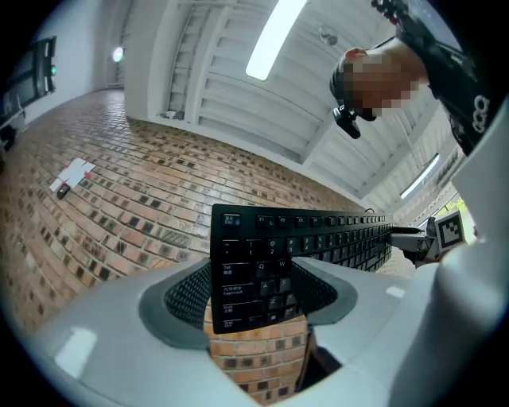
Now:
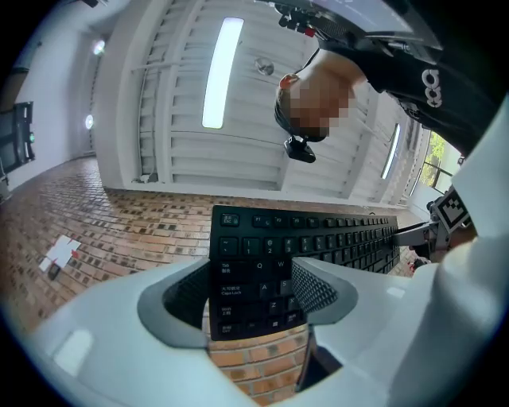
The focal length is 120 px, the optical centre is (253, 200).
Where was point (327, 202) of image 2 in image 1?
[341, 193]
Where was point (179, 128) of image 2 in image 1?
[218, 70]
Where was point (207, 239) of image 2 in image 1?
[222, 185]
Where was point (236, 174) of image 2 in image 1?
[264, 133]
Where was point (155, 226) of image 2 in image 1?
[174, 161]
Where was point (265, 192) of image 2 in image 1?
[286, 161]
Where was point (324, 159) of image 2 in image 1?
[355, 151]
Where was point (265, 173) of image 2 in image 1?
[292, 142]
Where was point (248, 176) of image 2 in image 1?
[275, 139]
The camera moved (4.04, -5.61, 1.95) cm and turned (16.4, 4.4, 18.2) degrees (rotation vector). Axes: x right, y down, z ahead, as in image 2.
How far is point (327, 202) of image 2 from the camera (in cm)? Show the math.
In image 1: (341, 193)
Lens distortion: too large to triangulate
Depth by eye ≈ 157.7 cm
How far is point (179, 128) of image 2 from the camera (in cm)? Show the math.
In image 1: (218, 70)
Lens distortion: too large to triangulate
Depth by eye ≈ 115.8 cm
